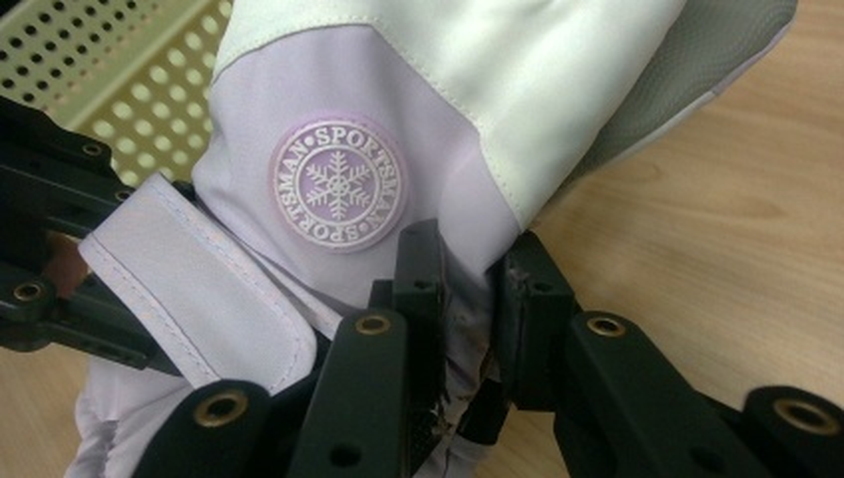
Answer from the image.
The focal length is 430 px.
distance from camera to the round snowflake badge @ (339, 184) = 8 cm
